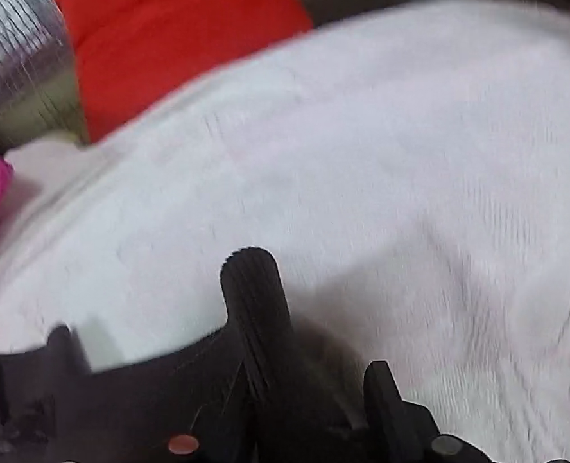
- Work out how far the spot at pixel 454,18 is from the camera's viewpoint. [meters] A rough figure will do. Reply in plain English.
- Its depth is about 0.36 m.
- Depth reading at the spot at pixel 41,402 (meters)? A rough figure will do. Reply in plain English.
- The depth is 0.19 m.
- Quick one: depth of the spot at pixel 107,434 (meters)? A rough figure will do. Reply in plain English.
- Maybe 0.15 m.
- closer to camera: the spot at pixel 51,205 or the spot at pixel 452,33? Reply in plain English.
- That's the spot at pixel 452,33.
